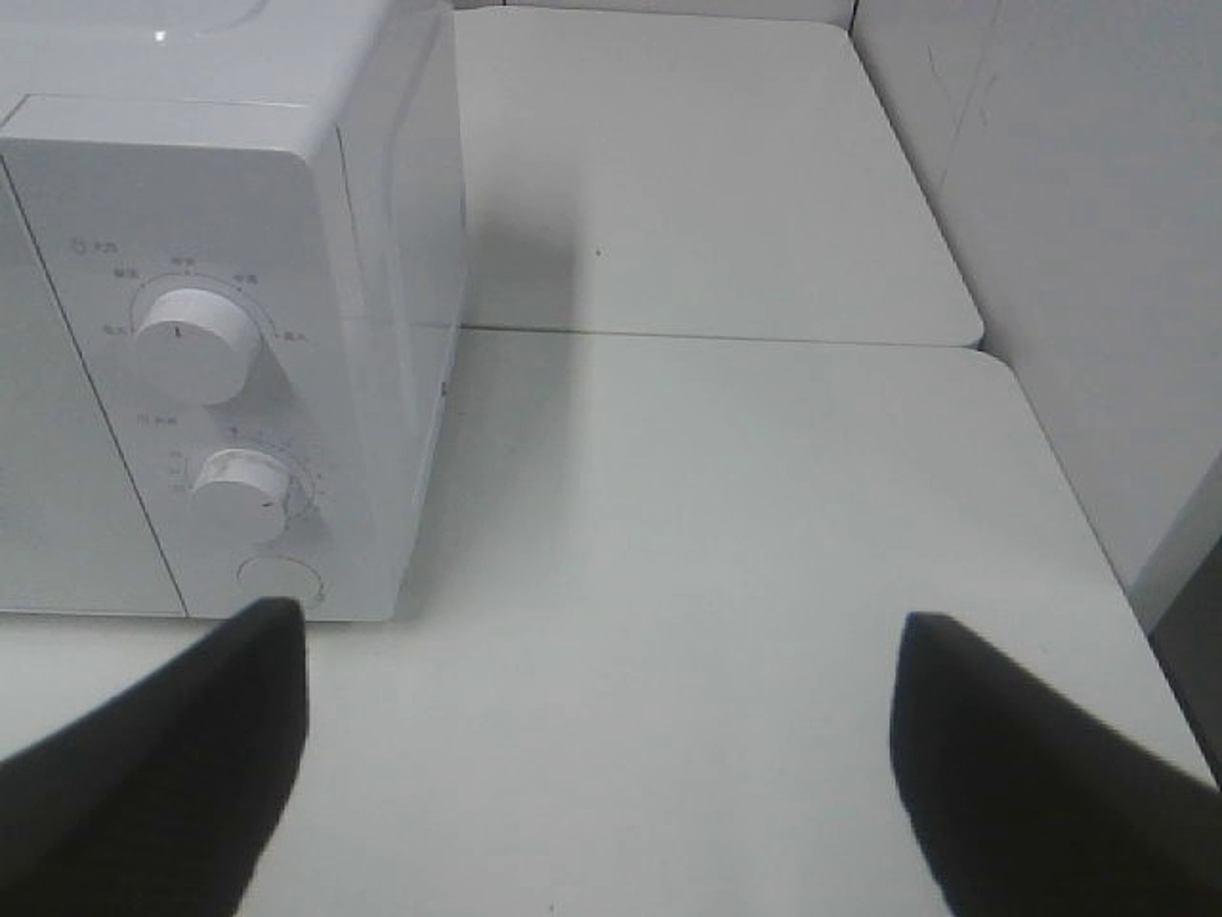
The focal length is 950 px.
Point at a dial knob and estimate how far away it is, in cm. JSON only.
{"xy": [197, 339], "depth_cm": 31.1}
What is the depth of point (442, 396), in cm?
55.2
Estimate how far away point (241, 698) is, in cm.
9.6
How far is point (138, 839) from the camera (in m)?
0.076
